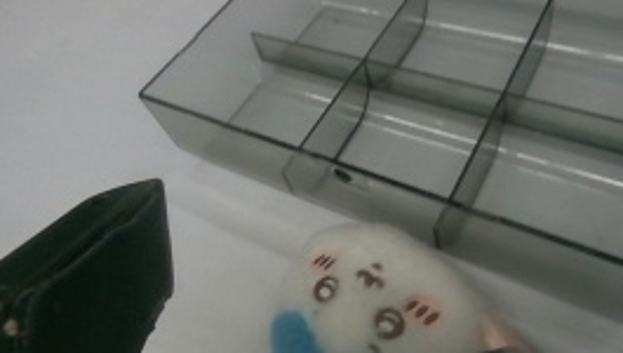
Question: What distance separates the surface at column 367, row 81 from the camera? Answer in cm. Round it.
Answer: 22 cm from the camera.

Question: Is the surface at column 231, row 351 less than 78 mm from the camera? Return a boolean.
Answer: false

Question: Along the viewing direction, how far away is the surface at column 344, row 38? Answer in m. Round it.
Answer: I'd estimate 0.26 m.

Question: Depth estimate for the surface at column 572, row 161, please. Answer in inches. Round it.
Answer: I'd estimate 7 in.

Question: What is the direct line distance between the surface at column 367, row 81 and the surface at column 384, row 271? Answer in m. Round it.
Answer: Approximately 0.10 m.

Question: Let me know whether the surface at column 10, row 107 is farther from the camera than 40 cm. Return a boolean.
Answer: false

